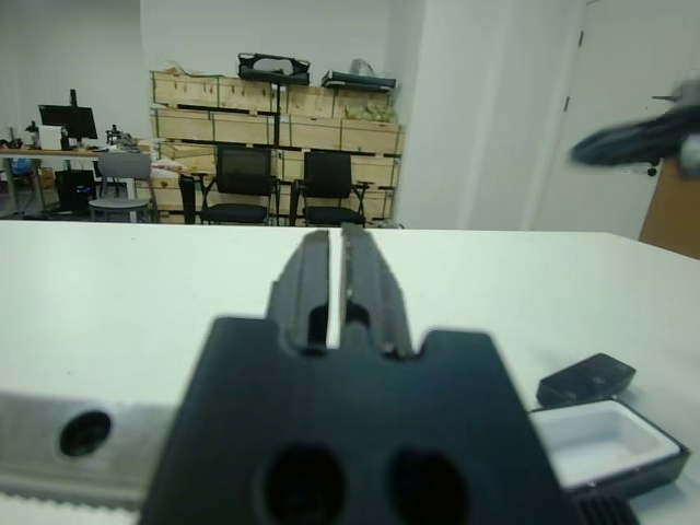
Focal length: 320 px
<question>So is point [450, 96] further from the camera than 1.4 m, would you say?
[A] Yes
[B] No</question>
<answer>A</answer>
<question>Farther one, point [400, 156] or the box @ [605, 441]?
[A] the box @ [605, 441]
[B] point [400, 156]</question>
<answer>B</answer>
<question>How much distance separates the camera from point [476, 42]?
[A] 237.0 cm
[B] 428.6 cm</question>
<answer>A</answer>
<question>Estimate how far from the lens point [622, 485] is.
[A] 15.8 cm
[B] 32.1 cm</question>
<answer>A</answer>
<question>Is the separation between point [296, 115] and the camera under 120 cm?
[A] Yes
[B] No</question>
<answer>B</answer>
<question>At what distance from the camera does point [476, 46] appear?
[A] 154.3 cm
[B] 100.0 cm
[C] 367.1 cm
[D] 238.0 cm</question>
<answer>D</answer>
